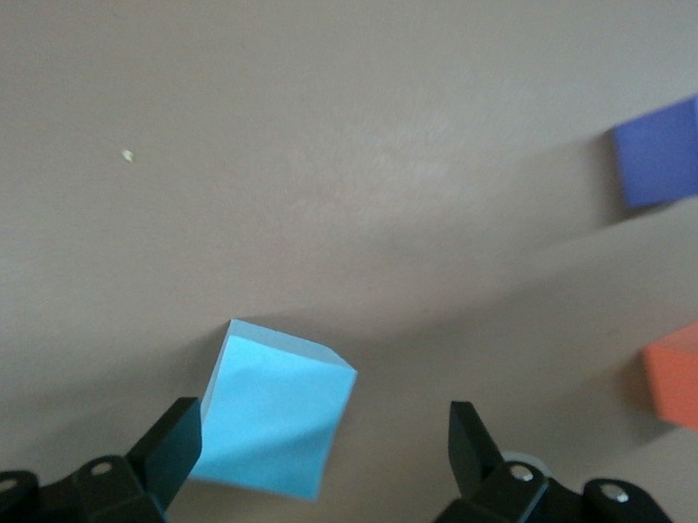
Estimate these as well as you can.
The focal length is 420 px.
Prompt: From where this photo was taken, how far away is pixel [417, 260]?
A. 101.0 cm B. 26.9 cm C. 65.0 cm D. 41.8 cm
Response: B

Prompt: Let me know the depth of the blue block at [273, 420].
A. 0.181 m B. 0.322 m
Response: A

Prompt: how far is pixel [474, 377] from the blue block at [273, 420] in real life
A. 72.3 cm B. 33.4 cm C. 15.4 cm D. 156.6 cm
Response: C

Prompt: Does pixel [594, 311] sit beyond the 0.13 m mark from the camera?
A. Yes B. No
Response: A

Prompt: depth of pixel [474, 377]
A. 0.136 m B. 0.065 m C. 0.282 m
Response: C

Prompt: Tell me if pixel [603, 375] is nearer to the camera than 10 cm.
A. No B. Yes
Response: A

